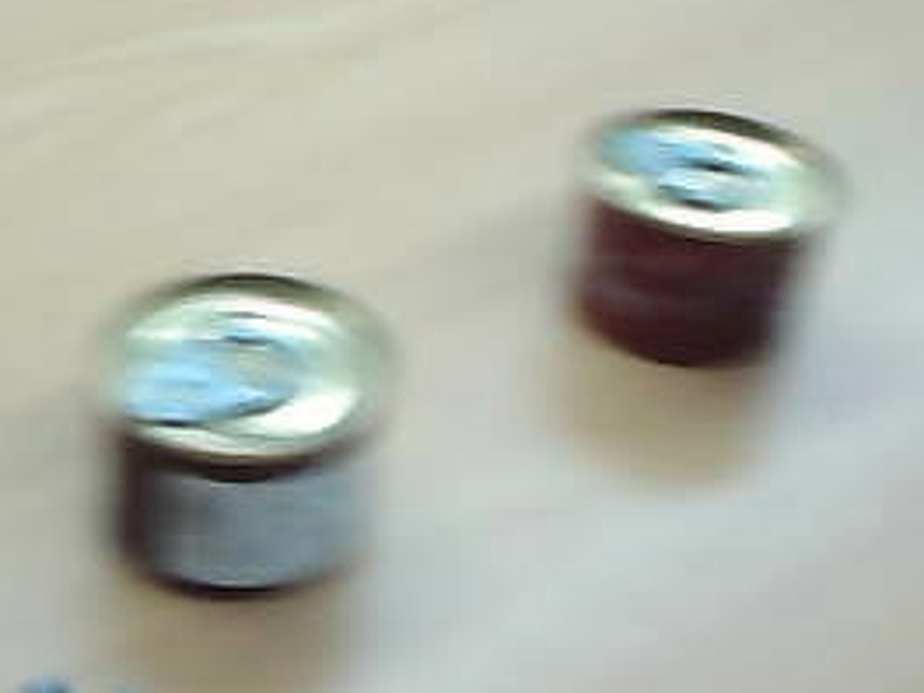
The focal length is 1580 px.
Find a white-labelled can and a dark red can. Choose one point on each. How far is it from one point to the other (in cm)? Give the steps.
White-labelled can: at (246, 432), depth ≈ 29.1 cm
Dark red can: at (701, 232), depth ≈ 35.2 cm
Difference across the image ≈ 10.6 cm
Depth difference = 35.2 - 29.1 = 6.1 cm
Straight-line distance = √(difference across the image² + depth difference²) = √(10.6² + 6.1²) = 12.2 cm
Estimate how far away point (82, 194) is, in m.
0.430
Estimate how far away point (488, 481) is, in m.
0.337
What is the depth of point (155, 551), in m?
0.304
